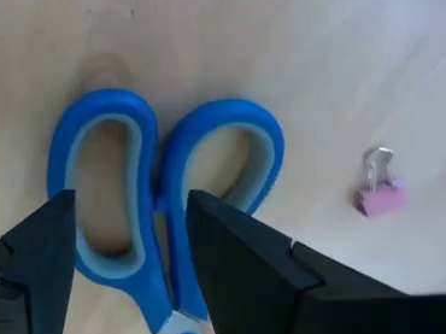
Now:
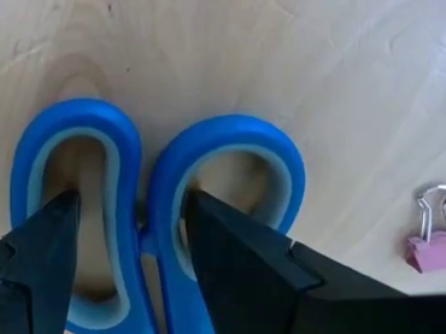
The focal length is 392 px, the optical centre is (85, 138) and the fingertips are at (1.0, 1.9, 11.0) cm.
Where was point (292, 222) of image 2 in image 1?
[273, 182]
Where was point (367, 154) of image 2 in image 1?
[327, 126]
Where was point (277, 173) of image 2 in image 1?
[264, 144]
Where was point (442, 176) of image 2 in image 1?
[384, 140]
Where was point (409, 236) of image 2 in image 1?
[358, 189]
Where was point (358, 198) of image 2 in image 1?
[322, 160]
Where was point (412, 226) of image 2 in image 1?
[361, 180]
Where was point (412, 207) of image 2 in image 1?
[362, 166]
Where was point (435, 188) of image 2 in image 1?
[378, 150]
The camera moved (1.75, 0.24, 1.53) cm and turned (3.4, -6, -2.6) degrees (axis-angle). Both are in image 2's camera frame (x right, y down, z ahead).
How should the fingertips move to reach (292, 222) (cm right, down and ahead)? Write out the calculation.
Match in image 1: (273, 182)
Lens distortion: small
Corrected for the turn = (273, 182) rotated by (-3.4, 6, 2.6) degrees = (326, 219)
Shift in x = 326 − 292 = 34 px
Pixels from centre = 326 − 85 = 241 px
Depth = (focal length × move right − pixels from centre × move ahead) ÷ shift = (392 × 1.75 − 241 × 1.53) ÷ 34 = (686 − 368.73) ÷ 34 = 317.27 ÷ 34 = 9.3 cm
Right of the camera = (x − centre x) × depth ÷ focal length = (292 − 85) × 9.3 ÷ 392 = 4.9 cm
Down from the camera = (y − centre y) × depth ÷ focal length = (222 − 138) × 9.3 ÷ 392 = 2.0 cm
Offset = (right, down, depth) − fingertips = (4.9, 2.0, 9.3) − (1.0, 1.9, 11.0) = (3.9, 0.1, -1.7) cm
Between the fingers? maybe
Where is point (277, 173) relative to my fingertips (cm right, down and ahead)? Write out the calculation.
Match in image 1: (264, 144)
Lens distortion: small
Corrected for the turn = (264, 144) rotated by (-3.4, 6, 2.6) degrees = (316, 178)
Shift in x = 316 − 277 = 39 px
Pixels from centre = 316 − 85 = 231 px
Depth = (focal length × move right − pixels from centre × move ahead) ÷ shift = (392 × 1.75 − 231 × 1.53) ÷ 39 = (686 − 353.43) ÷ 39 = 332.57 ÷ 39 = 8.5 cm
Right of the camera = (x − centre x) × depth ÷ focal length = (277 − 85) × 8.5 ÷ 392 = 4.2 cm
Down from the camera = (y − centre y) × depth ÷ focal length = (173 − 138) × 8.5 ÷ 392 = 0.8 cm
Offset = (right, down, depth) − fingertips = (4.2, 0.8, 8.5) − (1.0, 1.9, 11.0) = (3.2, -1.1, -2.5) cm
Between the fingers? no
